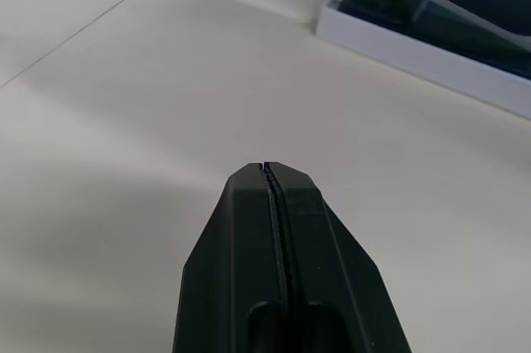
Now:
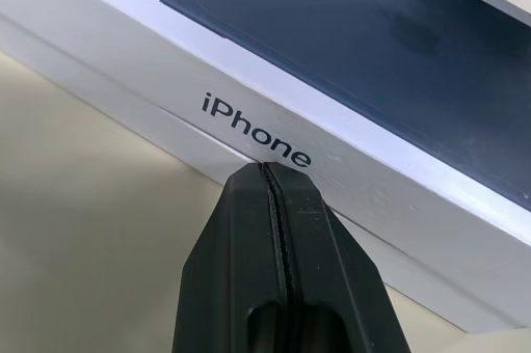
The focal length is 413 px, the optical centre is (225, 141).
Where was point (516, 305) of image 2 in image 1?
out of view
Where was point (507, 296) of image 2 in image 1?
out of view
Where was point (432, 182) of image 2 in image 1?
out of view
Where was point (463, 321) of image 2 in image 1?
out of view
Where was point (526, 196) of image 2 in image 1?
out of view
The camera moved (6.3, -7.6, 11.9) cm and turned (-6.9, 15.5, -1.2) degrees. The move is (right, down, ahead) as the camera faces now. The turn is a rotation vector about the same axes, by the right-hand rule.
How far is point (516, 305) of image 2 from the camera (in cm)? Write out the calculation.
Same point in image 1: out of view, so can't triangulate
Depth: about 8.9 cm
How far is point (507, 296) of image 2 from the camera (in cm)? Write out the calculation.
Same point in image 1: out of view, so can't triangulate
Depth: about 8.8 cm
